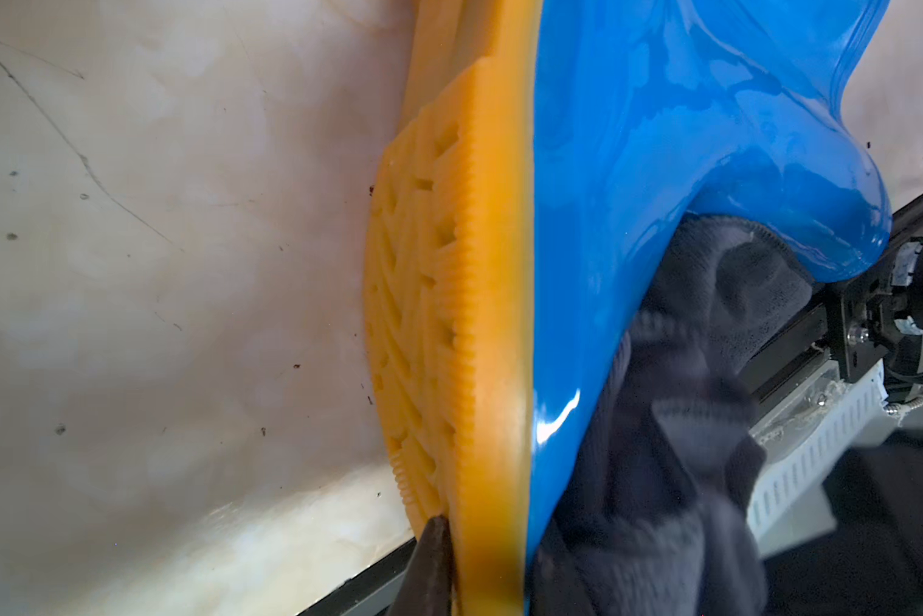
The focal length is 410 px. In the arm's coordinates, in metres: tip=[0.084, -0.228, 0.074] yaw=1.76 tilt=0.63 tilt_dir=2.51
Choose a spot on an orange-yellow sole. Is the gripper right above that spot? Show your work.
Orange-yellow sole: at (450, 231)
Spot straight below the gripper: (480, 545)
Offset right in the image ~ -0.014 m
Offset up in the image ~ 0.066 m
Image right, in the arm's axes = (cos(yaw), sin(yaw)) = (cos(1.76), sin(1.76)) = (-0.188, 0.982)
Image up, in the arm's axes = (-sin(yaw), cos(yaw)) = (-0.982, -0.188)
Move = offset right * image right + offset up * image up = -0.014 * (-0.188, 0.982) + 0.066 * (-0.982, -0.188) = (-0.062, -0.026) m
New position = tip + move = (0.084, -0.228) + (-0.062, -0.026) = (0.022, -0.254) m
Length of the move = sqrt((-0.062)**2 + (-0.026)**2) = 0.067 m
Lined up (within 0.02 m)? 0.067 >= 0.02, so no
